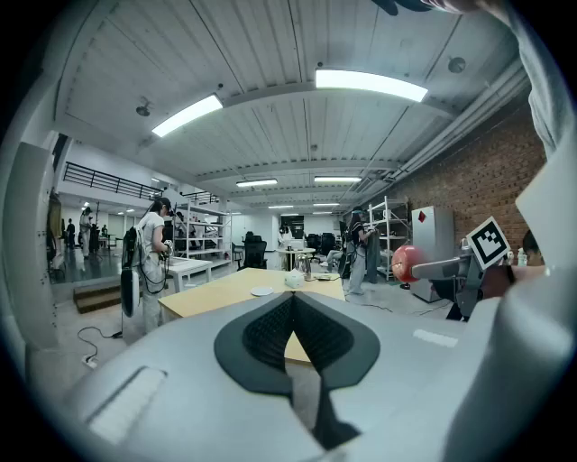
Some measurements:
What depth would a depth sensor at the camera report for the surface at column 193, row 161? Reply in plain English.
The z-distance from the camera to the surface at column 193, row 161 is 2.70 m.
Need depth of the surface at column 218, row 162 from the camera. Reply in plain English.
The surface at column 218, row 162 has a depth from the camera of 2.94 m.
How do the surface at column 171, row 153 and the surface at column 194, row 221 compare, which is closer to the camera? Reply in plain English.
From the camera's viewpoint, the closer of the surface at column 171, row 153 and the surface at column 194, row 221 is the surface at column 171, row 153.
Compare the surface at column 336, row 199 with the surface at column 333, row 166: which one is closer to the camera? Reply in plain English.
The nearer to the camera, of the surface at column 336, row 199 and the surface at column 333, row 166, is the surface at column 333, row 166.
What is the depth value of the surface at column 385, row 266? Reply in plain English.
From the viewpoint of this photo, the surface at column 385, row 266 is 3.11 m away.
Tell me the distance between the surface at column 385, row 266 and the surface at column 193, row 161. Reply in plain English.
A string stretched from the surface at column 385, row 266 to the surface at column 193, row 161 would measure 5.56 m.
